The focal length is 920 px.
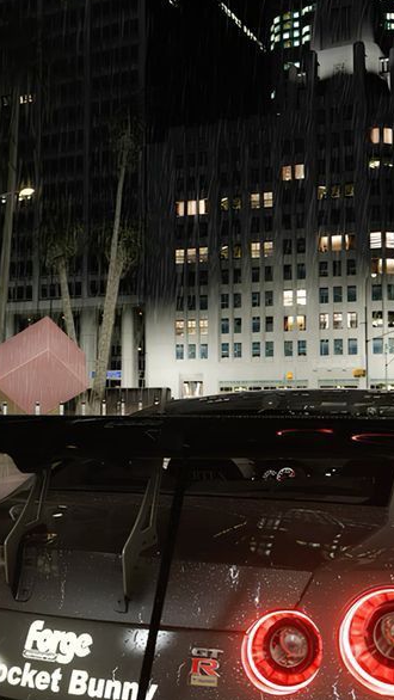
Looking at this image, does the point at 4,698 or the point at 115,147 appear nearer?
the point at 4,698

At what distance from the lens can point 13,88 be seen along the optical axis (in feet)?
184

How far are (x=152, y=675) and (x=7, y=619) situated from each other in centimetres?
43

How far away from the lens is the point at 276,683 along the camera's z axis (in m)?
2.09

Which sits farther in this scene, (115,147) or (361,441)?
(115,147)

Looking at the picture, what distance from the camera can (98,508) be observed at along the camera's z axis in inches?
112

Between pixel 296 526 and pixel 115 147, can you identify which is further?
pixel 115 147

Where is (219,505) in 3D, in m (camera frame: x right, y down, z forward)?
(0.07, 0.47, 2.77)

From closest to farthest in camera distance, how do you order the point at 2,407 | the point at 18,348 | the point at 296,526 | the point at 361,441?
1. the point at 361,441
2. the point at 296,526
3. the point at 18,348
4. the point at 2,407

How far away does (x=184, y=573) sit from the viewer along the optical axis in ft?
7.35

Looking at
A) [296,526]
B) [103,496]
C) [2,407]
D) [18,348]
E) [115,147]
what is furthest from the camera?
[115,147]

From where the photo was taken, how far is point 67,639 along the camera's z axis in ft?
7.40

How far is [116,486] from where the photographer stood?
10.5 feet

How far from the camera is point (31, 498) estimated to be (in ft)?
9.01

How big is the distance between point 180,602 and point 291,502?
0.73m

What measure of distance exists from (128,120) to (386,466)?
2641 inches

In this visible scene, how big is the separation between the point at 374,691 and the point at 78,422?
3.15 feet

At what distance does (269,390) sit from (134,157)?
213 feet

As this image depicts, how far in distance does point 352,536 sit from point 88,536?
0.71 m

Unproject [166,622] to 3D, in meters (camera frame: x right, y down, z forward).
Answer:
(-0.07, 0.65, 2.19)

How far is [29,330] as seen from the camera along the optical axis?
24836mm

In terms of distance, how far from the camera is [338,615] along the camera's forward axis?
82.8 inches

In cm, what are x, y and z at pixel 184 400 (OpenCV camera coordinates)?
(-7, 26, 474)
